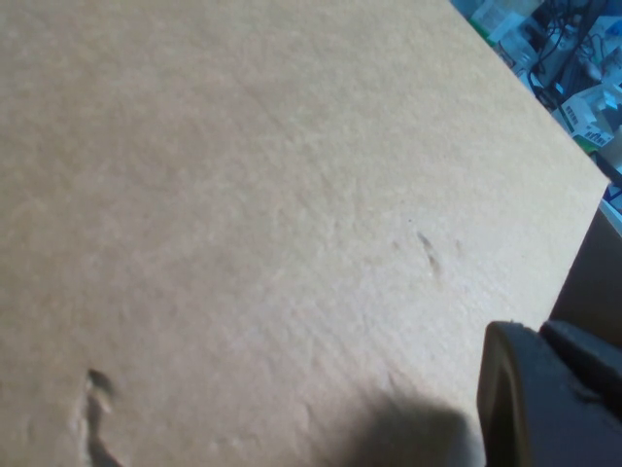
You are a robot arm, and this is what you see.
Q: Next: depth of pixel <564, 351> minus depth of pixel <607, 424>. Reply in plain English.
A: In this image, pixel <564, 351> is behind pixel <607, 424> by roughly 0.8 in.
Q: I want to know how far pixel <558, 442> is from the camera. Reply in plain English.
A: The picture puts pixel <558, 442> at a depth of 3.0 in.
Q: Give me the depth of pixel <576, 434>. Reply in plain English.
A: Relative to the camera, pixel <576, 434> sits at a depth of 3.1 in.
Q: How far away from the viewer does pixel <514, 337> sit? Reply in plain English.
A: In this image, the depth of pixel <514, 337> is roughly 4.2 in.
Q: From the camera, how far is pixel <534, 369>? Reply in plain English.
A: The distance from the camera to pixel <534, 369> is 3.8 in.
